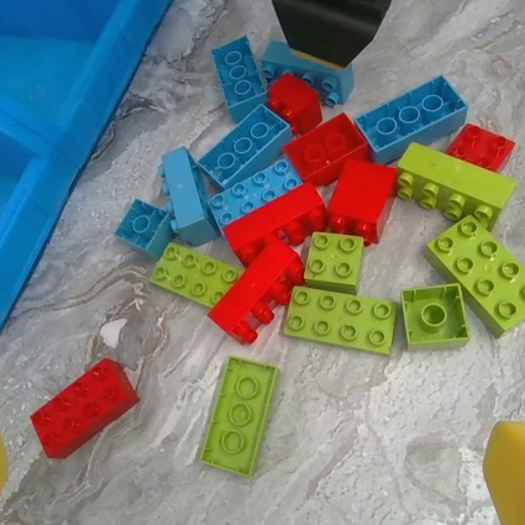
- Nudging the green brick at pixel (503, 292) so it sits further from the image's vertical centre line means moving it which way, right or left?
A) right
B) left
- A) right
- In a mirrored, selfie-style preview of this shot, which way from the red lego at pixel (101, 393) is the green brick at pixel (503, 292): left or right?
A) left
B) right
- A) left
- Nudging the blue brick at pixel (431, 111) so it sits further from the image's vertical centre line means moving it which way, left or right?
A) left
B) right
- B) right
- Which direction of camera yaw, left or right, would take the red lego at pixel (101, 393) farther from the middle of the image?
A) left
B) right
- B) right
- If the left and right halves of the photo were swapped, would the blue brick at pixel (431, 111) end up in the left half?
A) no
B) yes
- B) yes
